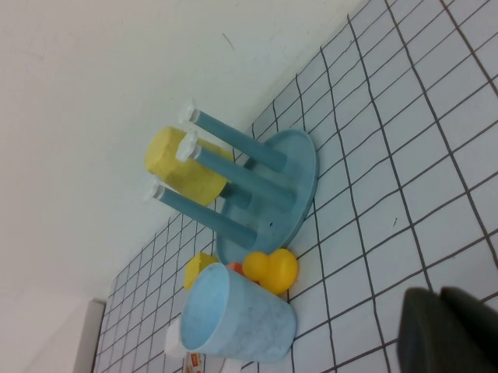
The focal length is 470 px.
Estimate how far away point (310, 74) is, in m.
0.548
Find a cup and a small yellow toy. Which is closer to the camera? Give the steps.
Cup: pixel (237, 318), depth ≈ 35.2 cm
Small yellow toy: pixel (271, 268), depth ≈ 41.5 cm
Comparison: 35.2 < 41.5
Closer to the camera: cup
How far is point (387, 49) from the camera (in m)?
0.450
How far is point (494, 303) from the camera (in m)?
0.269
